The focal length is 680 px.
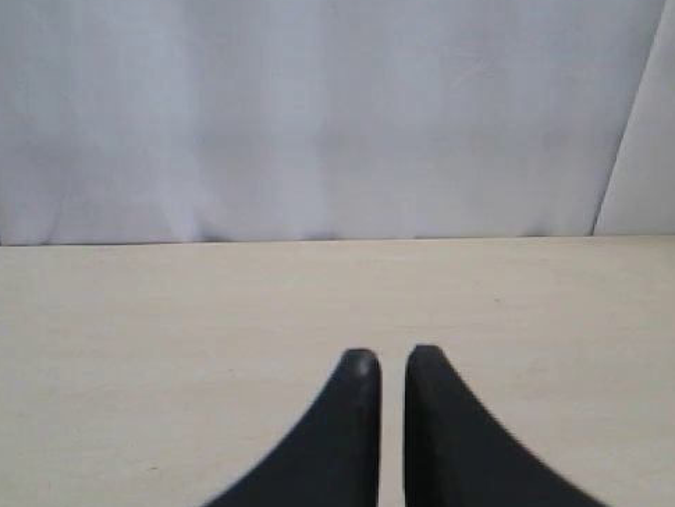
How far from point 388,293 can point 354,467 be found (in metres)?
0.55

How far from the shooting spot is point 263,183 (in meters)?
0.69

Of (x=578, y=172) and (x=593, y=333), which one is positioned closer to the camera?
(x=593, y=333)

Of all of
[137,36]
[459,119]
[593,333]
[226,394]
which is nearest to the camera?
[226,394]

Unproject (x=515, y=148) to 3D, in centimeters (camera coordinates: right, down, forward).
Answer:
(18.2, -10.7, 69.1)

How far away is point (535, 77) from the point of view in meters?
0.66

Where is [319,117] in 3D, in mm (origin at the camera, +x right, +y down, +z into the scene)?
(-17, -132, 665)

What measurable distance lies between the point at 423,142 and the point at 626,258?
24.1 centimetres

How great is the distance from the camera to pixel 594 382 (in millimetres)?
499

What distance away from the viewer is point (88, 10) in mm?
610

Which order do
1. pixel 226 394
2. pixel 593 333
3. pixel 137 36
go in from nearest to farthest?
pixel 226 394, pixel 593 333, pixel 137 36

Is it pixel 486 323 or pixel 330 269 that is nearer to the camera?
pixel 486 323

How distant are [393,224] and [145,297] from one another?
0.26 m

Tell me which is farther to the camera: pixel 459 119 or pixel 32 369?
pixel 459 119

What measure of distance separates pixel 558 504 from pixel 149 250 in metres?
0.67

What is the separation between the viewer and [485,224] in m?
0.73

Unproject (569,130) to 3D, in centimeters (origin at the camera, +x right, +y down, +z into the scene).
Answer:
(23.5, -12.5, 68.4)

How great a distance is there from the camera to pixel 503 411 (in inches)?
18.37

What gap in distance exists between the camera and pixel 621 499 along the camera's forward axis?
1.296ft

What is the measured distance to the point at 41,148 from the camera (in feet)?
2.18

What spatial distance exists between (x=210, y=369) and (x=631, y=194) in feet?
1.58

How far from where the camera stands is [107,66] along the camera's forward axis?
63.2 centimetres

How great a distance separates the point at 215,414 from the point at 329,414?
1.281 ft
